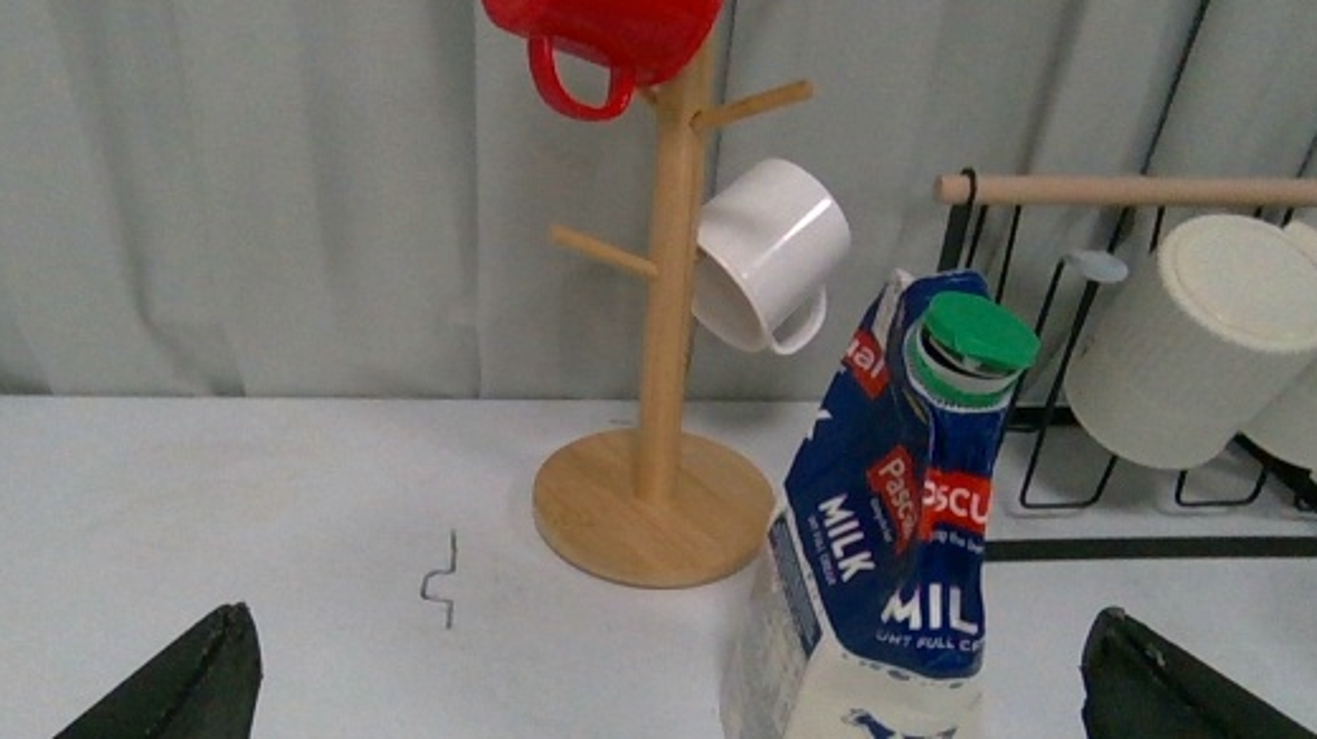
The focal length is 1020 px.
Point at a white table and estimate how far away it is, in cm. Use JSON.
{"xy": [132, 515], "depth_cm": 53.5}
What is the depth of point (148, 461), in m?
0.578
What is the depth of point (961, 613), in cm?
28.6
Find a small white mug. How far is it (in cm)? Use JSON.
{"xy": [768, 254], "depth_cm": 46.0}
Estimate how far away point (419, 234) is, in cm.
55.2
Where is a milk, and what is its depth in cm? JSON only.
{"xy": [875, 631], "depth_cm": 29.4}
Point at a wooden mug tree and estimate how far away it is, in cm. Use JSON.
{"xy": [662, 388], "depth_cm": 48.7}
